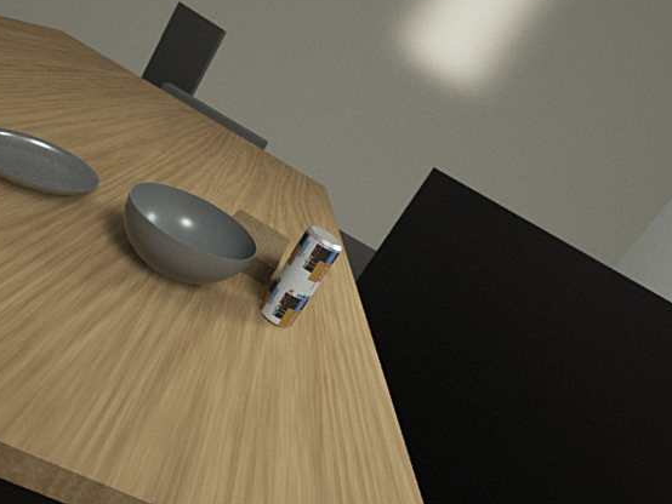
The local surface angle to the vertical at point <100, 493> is 0 deg.
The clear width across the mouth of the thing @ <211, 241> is 17 centimetres.
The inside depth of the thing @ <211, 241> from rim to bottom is 7 centimetres.
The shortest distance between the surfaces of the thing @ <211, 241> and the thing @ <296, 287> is 4 centimetres.
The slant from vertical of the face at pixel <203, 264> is 10 deg.
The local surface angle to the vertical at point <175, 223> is 41 deg.
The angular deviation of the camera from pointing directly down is 75 deg.
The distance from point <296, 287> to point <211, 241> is 15 centimetres.
